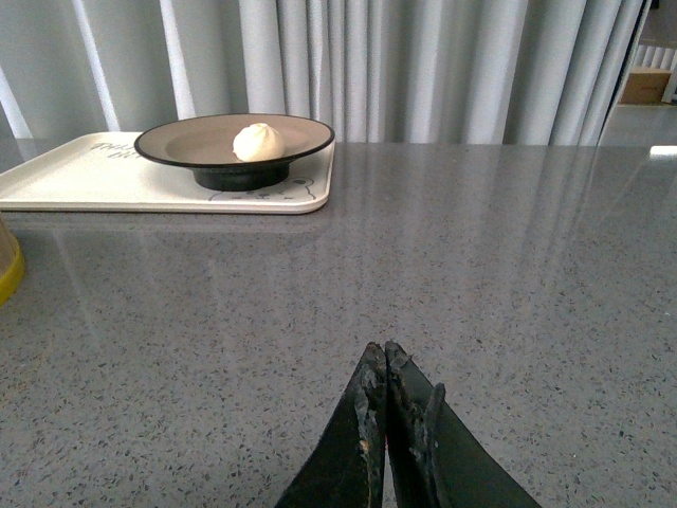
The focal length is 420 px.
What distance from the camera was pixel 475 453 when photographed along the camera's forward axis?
66 millimetres

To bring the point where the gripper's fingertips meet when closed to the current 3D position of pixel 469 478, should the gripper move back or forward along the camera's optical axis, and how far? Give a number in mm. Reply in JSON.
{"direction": "back", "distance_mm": 40}

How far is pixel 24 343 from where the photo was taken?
255 millimetres

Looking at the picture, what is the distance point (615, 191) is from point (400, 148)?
0.964ft

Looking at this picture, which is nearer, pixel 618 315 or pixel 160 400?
pixel 160 400

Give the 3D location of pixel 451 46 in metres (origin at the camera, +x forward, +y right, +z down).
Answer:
(0.602, 0.162, -0.307)

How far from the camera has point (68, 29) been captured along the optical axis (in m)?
0.639

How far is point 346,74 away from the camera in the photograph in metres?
0.622

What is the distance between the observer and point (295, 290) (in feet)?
1.002

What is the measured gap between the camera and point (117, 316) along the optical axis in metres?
0.278

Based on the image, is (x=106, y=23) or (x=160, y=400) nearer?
(x=160, y=400)

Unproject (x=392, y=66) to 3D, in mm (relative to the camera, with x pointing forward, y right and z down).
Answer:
(620, 80, -285)

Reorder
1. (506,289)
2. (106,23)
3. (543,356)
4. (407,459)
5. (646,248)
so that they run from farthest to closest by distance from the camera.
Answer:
1. (106,23)
2. (646,248)
3. (506,289)
4. (543,356)
5. (407,459)

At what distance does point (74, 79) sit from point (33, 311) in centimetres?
56.5

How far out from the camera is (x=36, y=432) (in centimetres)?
20.0

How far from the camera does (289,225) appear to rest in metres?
0.400

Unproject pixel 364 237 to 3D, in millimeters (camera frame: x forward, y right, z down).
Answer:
(380, 23, -19)

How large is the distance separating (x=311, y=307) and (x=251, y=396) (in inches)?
3.27

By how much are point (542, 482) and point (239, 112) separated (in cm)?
65.3

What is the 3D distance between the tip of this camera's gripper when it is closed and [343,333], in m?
0.165

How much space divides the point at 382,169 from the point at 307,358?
36.8cm

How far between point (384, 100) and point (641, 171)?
14.52 inches

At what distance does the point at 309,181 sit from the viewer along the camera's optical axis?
1.632 feet

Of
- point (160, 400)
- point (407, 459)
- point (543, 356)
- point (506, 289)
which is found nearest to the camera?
point (407, 459)

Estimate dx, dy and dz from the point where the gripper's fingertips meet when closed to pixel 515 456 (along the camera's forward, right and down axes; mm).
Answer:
(89, 72, 67)

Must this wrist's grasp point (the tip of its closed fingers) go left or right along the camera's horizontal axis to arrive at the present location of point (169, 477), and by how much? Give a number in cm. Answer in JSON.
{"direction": "left", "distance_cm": 8.1}

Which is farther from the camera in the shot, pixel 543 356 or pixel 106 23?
pixel 106 23
